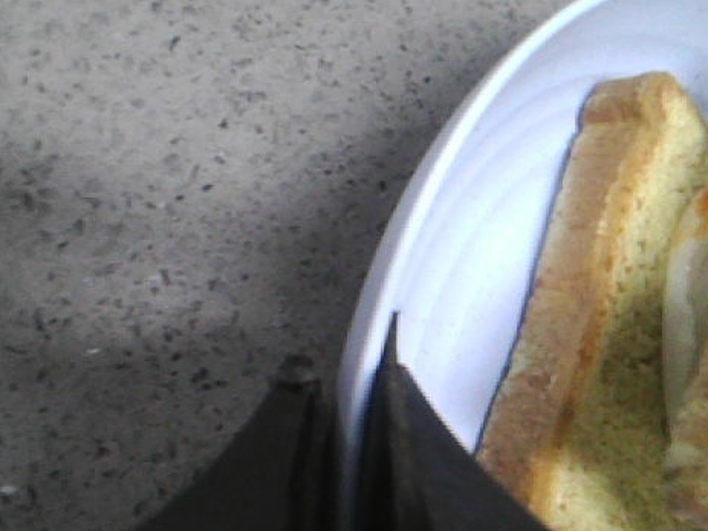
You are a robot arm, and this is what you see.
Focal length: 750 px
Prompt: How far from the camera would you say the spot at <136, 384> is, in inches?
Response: 5.7 inches.

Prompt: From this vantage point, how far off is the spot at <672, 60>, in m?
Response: 0.188 meters.

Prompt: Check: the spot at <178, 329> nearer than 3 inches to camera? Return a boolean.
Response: False

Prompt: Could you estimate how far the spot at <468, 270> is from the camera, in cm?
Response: 16.7 centimeters.

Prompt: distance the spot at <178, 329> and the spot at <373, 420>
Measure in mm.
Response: 58 millimeters.

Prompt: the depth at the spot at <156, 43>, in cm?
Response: 15.8 centimeters.

